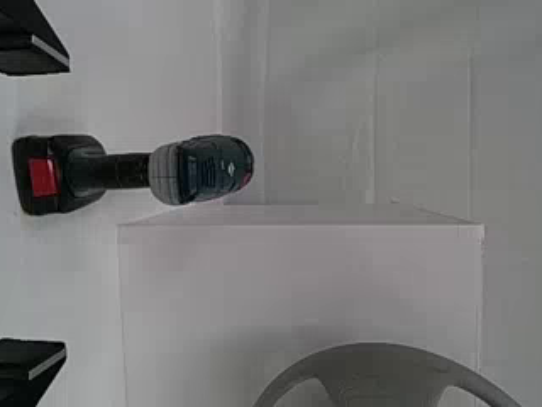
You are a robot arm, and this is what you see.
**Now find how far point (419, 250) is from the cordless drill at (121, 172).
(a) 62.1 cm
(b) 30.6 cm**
b

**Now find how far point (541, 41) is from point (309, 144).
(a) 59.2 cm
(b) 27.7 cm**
a

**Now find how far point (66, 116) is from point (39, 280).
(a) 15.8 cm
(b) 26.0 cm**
a

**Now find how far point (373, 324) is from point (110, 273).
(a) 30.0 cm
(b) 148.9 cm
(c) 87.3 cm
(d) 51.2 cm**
a

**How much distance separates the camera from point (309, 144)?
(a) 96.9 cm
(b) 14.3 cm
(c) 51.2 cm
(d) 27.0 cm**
a

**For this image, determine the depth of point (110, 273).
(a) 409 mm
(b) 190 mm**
a

